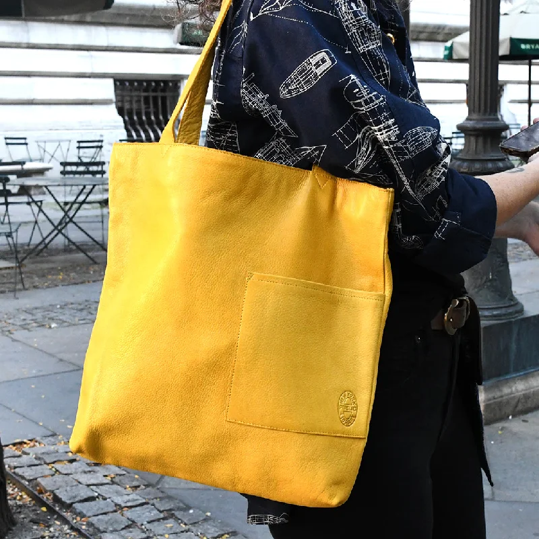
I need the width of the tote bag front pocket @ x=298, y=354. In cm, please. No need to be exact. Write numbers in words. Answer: nineteen centimetres
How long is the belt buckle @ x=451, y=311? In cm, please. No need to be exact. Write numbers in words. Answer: six centimetres
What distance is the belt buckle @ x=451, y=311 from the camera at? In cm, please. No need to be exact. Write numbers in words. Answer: one hundred eighty-four centimetres
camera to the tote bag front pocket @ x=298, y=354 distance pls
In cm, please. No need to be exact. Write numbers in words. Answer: one hundred seventy-one centimetres
